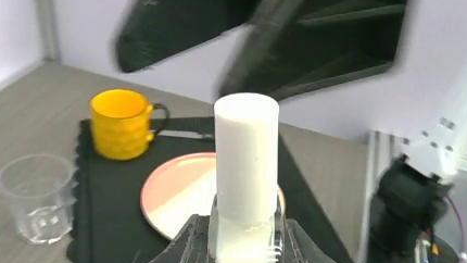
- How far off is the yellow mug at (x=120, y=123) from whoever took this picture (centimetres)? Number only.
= 63.5
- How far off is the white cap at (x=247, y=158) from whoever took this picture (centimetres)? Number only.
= 10.0
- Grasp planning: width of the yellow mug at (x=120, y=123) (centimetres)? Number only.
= 10.9
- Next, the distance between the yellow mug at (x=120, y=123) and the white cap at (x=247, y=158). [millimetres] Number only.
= 574
